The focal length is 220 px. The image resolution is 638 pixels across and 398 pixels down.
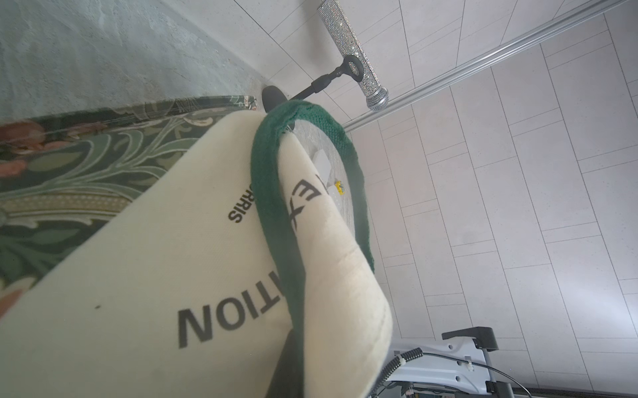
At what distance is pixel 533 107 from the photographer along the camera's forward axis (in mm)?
685

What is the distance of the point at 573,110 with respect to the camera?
645 mm

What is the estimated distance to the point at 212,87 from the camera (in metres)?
0.39

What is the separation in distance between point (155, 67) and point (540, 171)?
100.9 centimetres

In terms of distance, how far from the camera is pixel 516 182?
2.370 feet

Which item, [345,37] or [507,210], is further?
[507,210]

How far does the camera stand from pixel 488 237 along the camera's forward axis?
77.0 cm

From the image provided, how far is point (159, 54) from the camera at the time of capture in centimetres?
32.1

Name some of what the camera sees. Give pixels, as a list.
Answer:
- green handle (272, 213)
- cream cloth (138, 292)

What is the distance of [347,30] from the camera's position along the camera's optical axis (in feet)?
1.35

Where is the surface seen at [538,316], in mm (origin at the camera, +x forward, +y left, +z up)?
(716, -737, -328)

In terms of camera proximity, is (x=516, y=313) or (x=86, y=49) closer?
(x=86, y=49)

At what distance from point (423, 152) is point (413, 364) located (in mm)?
719

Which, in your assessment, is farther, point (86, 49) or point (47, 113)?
point (86, 49)

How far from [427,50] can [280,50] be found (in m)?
0.42

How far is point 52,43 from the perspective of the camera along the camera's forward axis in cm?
22.2

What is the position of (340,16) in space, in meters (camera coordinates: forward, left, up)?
(0.398, -0.054, 0.321)

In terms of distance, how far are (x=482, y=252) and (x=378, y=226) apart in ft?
1.20
